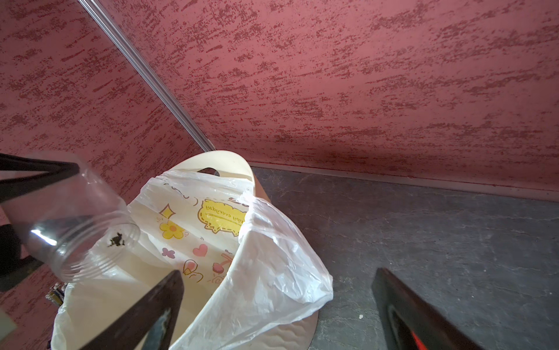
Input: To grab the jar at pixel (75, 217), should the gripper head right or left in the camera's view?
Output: left
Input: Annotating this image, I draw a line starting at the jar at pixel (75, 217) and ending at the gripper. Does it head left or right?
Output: right
